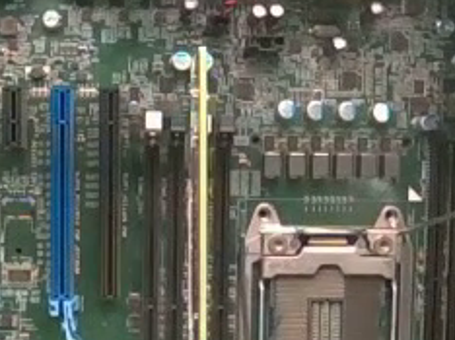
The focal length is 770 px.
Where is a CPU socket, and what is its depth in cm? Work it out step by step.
Position in the image: (325, 296)
Edge pixels: (240, 319), (409, 319)
Span in pixels = 409 − 240 = 169 px
True span ≈ 7.7 cm
Depth = focal length × true span ÷ span in pixels = 770 × 7.7 ÷ 169 = 35.1 cm
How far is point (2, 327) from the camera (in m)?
0.34
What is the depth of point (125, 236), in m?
0.34
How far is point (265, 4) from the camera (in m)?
0.33
